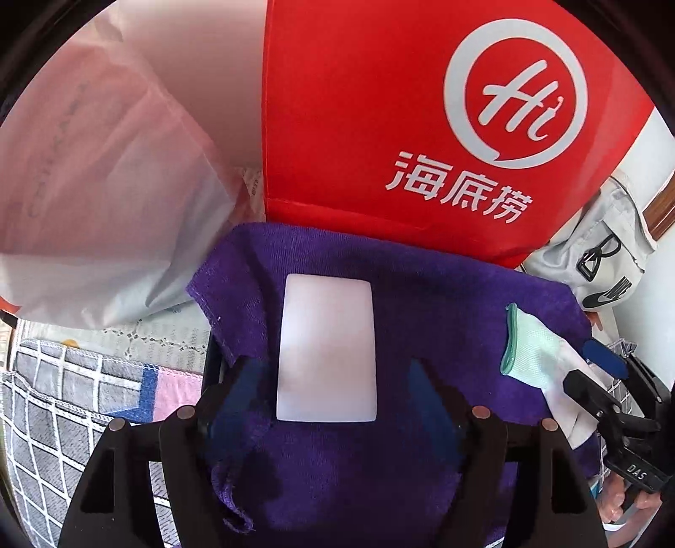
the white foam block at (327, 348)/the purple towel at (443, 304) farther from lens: purple towel
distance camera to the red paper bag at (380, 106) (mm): 88
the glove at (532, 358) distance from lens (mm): 172
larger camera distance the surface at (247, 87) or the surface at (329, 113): surface at (247, 87)
